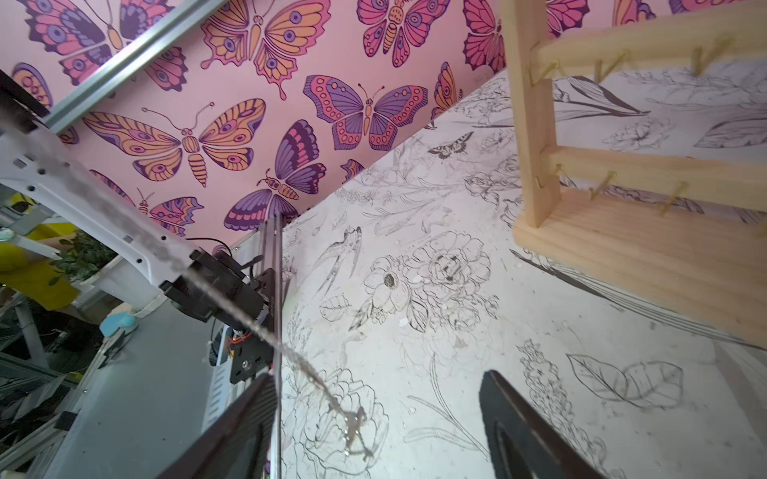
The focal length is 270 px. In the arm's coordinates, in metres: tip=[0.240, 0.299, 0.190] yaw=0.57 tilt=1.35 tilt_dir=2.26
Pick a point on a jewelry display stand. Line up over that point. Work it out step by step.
Jewelry display stand: at (531, 124)
Where the gripper would land: below the image
Error right in the image ≈ 0.125 m
Error up in the image ≈ 0.200 m
Image right, in the arm's axes = (cos(yaw), sin(yaw)) = (cos(0.57), sin(0.57)) = (0.842, 0.540)
Image up, in the arm's axes = (-sin(yaw), cos(yaw)) = (-0.540, 0.842)
Move = error right * image right + error up * image up = 0.125 * (0.842, 0.540) + 0.200 * (-0.540, 0.842) = (-0.003, 0.236) m
Goal = tip + move = (0.240, 0.299) + (-0.003, 0.236) = (0.237, 0.535) m
Distance to move = sqrt((-0.003)^2 + 0.236^2) = 0.236 m
Lined up to begin with (within 0.02 m)? 0.236 >= 0.02, so no
